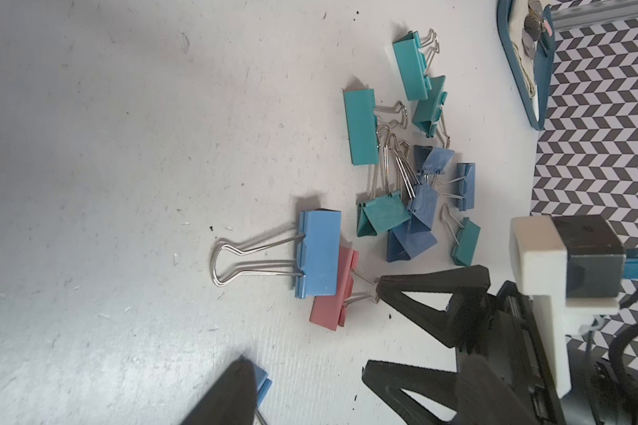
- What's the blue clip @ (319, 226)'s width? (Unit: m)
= 0.028
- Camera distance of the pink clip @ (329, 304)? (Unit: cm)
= 23.9
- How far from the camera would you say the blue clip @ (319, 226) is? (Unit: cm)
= 22.3
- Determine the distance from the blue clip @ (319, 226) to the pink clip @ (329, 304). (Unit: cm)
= 5.5
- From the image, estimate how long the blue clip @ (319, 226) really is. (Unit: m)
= 0.052
